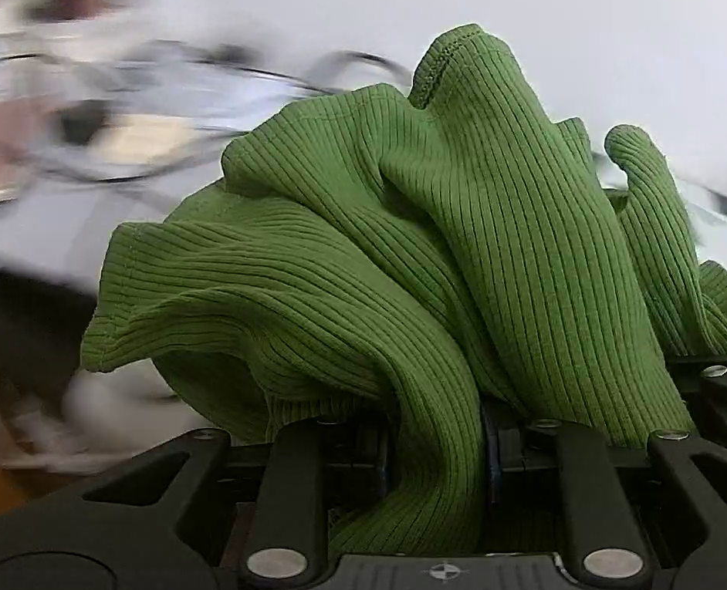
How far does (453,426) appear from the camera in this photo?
0.099 metres

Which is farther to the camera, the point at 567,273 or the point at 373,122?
the point at 373,122

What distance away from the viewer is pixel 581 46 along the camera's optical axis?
2.132 ft

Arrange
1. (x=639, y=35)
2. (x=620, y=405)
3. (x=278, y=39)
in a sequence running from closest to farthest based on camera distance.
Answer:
(x=620, y=405) < (x=639, y=35) < (x=278, y=39)

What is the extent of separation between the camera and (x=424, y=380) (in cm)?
9.9

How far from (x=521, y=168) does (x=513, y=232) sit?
13 mm

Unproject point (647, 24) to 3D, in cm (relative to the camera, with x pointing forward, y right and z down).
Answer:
(60.8, 35.5, -34.6)

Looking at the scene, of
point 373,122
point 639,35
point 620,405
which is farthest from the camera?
point 639,35

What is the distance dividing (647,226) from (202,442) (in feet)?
0.358

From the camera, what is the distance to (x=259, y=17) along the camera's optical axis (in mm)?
721

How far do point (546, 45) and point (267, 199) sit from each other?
666 mm

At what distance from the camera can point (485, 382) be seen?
0.351 feet

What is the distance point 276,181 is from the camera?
0.392 feet

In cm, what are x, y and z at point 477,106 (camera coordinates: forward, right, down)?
(11.4, 2.3, -3.9)

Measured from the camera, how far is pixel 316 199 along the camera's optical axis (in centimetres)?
11.4

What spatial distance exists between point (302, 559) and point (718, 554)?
0.050m

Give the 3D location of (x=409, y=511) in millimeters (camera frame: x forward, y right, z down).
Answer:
(101, 8, 40)

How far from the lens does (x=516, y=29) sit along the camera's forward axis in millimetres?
657

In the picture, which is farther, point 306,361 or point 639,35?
point 639,35

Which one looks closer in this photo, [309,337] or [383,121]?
[309,337]

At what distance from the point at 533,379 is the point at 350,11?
0.708 metres

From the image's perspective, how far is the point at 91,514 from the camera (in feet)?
0.230
